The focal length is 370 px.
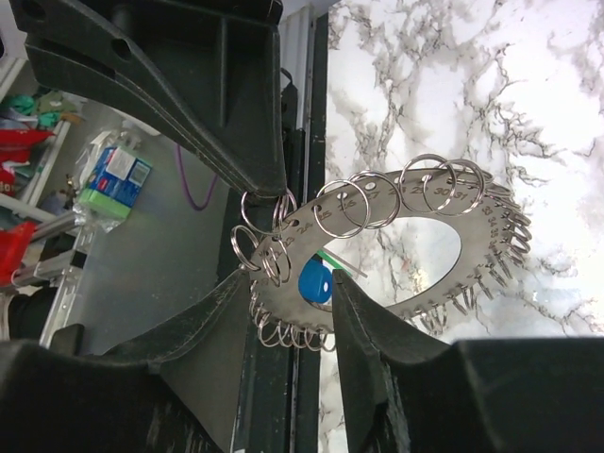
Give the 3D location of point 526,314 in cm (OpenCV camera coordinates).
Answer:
(16.7, 6.5, 27.6)

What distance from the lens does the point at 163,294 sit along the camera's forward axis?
1.764 feet

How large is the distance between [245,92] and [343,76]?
0.392 metres

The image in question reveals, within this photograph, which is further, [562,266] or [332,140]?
[332,140]

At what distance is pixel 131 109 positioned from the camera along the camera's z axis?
0.161 meters

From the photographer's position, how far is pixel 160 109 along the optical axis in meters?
0.150

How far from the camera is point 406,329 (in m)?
0.084

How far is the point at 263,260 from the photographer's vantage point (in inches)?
6.43

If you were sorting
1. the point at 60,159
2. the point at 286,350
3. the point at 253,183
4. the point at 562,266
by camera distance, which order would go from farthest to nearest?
1. the point at 60,159
2. the point at 286,350
3. the point at 562,266
4. the point at 253,183

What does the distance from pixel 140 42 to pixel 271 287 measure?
11.7 centimetres

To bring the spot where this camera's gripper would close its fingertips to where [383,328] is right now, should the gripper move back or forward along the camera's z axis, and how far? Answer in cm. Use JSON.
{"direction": "back", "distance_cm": 6.4}

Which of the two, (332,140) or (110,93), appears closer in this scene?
(110,93)

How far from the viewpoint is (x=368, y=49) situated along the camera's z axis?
506 millimetres

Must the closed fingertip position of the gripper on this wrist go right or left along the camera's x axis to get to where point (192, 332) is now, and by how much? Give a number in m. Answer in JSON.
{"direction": "left", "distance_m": 0.020}

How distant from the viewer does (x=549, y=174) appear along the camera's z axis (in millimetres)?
307

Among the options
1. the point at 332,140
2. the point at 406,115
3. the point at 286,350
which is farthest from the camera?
the point at 332,140

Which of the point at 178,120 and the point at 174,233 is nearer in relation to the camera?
the point at 178,120

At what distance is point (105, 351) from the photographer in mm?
562

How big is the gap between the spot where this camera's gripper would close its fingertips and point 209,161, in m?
0.057

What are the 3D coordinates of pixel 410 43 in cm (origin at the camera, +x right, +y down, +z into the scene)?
(13.4, -23.4, 46.5)

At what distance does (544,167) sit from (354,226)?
24.7 centimetres

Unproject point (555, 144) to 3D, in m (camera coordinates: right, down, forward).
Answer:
(0.215, -0.072, 0.314)

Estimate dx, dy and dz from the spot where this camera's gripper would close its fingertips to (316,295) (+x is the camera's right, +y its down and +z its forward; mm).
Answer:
(12, 14, 37)

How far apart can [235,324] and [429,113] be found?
36.4 centimetres

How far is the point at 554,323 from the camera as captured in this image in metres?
0.264

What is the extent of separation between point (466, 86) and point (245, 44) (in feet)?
1.011

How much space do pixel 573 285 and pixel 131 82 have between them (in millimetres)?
308
